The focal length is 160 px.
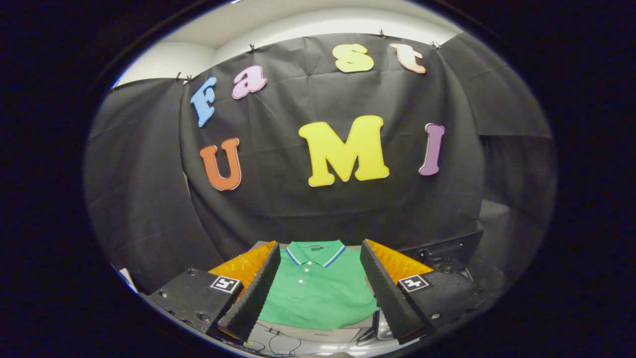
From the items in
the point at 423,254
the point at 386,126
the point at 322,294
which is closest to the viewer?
the point at 322,294

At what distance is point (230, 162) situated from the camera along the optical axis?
743mm

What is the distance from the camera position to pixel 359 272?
30.0 centimetres

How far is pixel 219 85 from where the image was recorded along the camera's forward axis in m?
0.63

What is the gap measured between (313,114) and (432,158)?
60.7 centimetres

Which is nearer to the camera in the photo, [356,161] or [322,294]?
[322,294]

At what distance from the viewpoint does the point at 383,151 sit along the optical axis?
65.2 centimetres

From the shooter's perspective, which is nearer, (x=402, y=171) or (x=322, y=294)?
(x=322, y=294)

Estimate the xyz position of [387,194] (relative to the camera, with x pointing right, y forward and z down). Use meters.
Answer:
(0.306, 0.707, 0.068)

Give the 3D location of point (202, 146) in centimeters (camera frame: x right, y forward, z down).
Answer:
(-72.1, 73.7, -23.8)

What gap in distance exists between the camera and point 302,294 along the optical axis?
24.3cm

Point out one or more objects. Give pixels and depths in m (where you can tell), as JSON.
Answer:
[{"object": "stiffer collar", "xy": [315, 252], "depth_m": 0.393}, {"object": "green polo shirt", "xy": [318, 293], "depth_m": 0.245}, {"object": "pale counter", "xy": [318, 334]}]

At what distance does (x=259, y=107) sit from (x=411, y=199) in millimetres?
917

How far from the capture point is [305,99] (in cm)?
62.1

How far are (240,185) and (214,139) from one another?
348 millimetres

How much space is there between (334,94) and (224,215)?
0.96m

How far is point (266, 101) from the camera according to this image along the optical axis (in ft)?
2.11

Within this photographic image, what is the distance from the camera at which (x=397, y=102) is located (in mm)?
578
